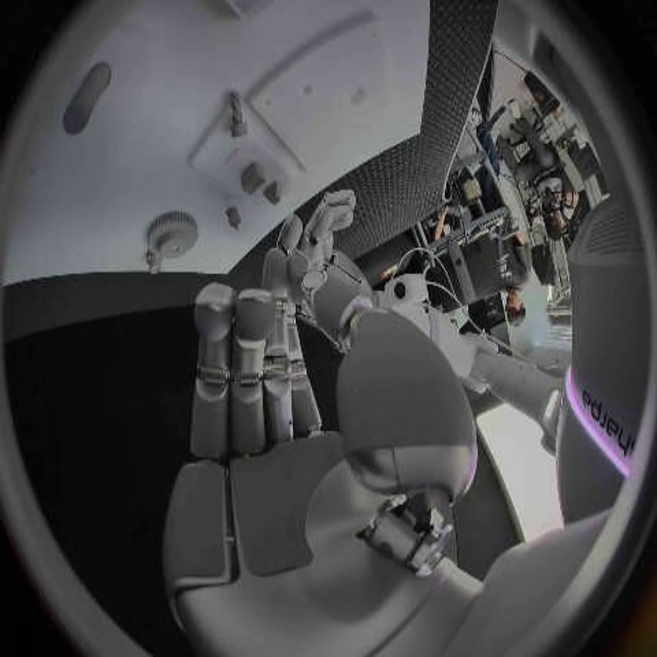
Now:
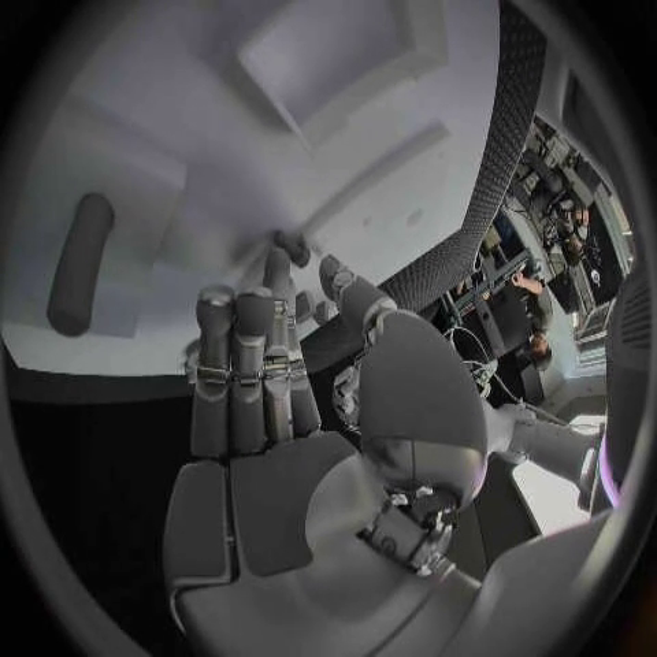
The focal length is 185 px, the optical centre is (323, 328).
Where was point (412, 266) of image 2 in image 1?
[371, 167]
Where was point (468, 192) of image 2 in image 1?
[420, 88]
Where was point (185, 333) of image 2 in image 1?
[146, 208]
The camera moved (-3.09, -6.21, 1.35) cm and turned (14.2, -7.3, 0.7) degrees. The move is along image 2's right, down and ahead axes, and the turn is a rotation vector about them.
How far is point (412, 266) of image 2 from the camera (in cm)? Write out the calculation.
Same point in image 1: (371, 167)
Lens distortion: too large to triangulate
Depth by eye ≈ 25.9 cm
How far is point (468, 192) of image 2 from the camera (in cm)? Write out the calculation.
Same point in image 1: (420, 88)
Lens distortion: too large to triangulate
Depth by eye ≈ 13.5 cm
